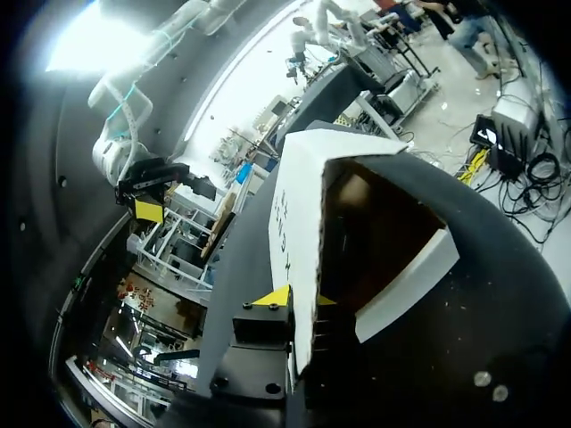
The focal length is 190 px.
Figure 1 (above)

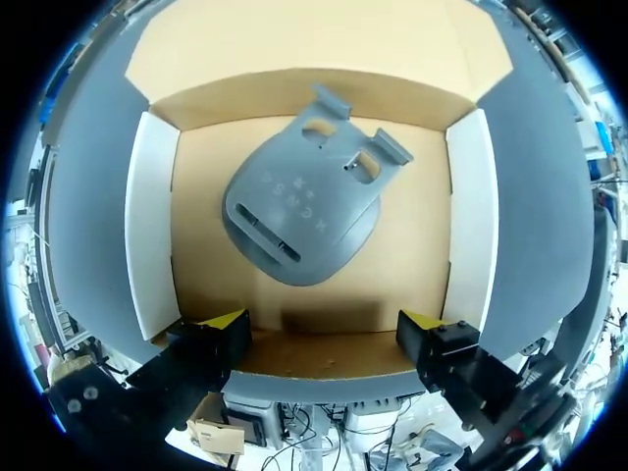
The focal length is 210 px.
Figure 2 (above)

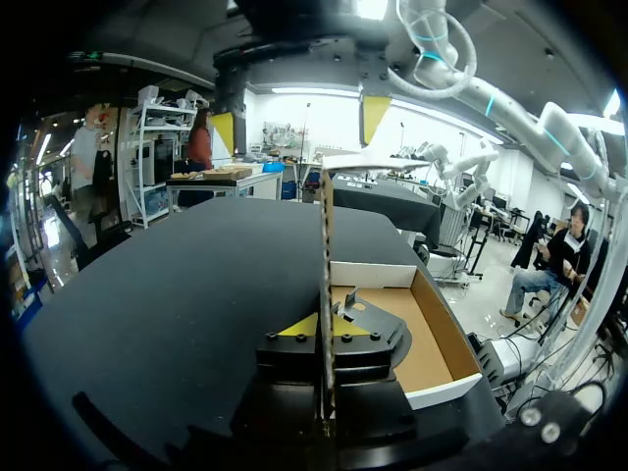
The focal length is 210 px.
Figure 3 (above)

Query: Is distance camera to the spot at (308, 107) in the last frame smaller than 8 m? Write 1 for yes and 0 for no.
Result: 1
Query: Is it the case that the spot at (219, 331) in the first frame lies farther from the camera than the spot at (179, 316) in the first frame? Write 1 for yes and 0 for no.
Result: 0
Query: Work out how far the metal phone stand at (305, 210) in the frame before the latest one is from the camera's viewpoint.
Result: 0.11 m
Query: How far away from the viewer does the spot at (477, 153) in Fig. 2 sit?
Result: 0.09 m
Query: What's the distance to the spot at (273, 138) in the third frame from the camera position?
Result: 4.35 m
